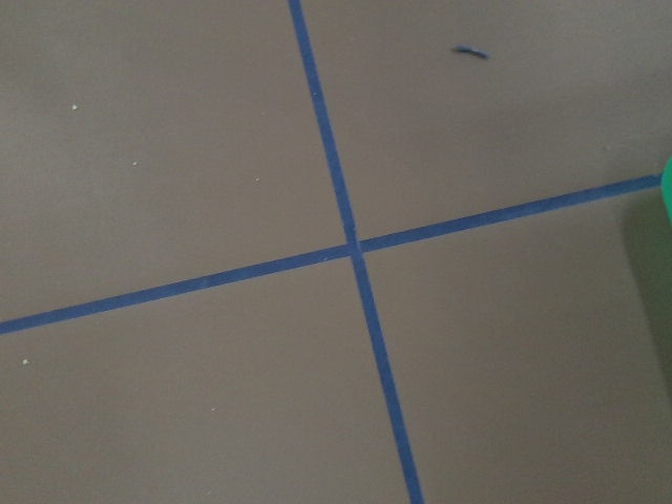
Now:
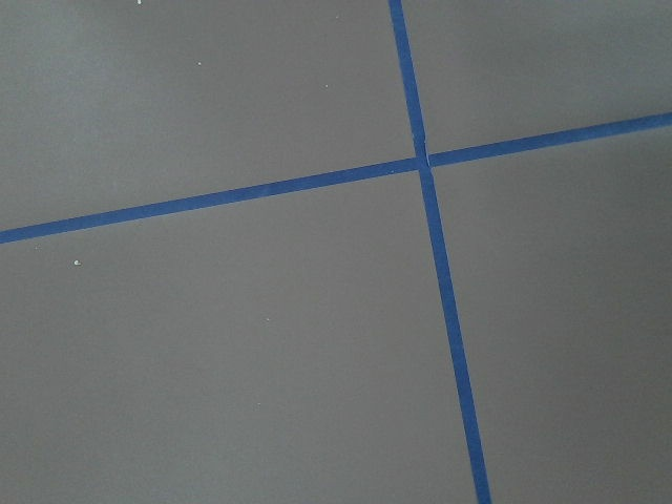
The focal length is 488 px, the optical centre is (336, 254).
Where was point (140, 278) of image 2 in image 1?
[84, 376]
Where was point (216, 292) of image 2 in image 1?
[160, 386]
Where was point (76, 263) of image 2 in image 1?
[25, 362]
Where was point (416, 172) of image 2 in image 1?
[348, 258]
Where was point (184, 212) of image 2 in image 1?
[125, 308]
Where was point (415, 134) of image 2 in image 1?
[345, 222]
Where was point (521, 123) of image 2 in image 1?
[445, 206]
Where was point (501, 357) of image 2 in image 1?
[440, 437]
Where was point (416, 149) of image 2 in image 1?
[347, 236]
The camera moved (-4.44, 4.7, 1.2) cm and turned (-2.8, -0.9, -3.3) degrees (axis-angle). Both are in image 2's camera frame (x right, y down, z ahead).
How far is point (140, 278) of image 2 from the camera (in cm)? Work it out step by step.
Match in image 1: (84, 376)
Lens distortion: small
Corrected for the turn = (84, 376) rotated by (2.8, 0.9, 3.3) degrees = (90, 336)
Shift in y = 336 - 278 = 58 px
Pixels from centre = 336 - 254 = 82 px
Depth = (focal length * move down - pixels from centre * move ahead) / shift = (488 * 4.7 - 82 * 1.2) / 58 = (2293.6 - 98.4) / 58 = 2195.2 / 58 = 37.8 cm
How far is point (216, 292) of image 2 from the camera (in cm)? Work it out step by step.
Match in image 1: (160, 386)
Lens distortion: small
Corrected for the turn = (160, 386) rotated by (2.8, 0.9, 3.3) degrees = (164, 350)
Shift in y = 350 - 292 = 58 px
Pixels from centre = 350 - 254 = 96 px
Depth = (focal length * move down - pixels from centre * move ahead) / shift = (488 * 4.7 - 96 * 1.2) / 58 = (2293.6 - 115.2) / 58 = 2178.4 / 58 = 37.6 cm
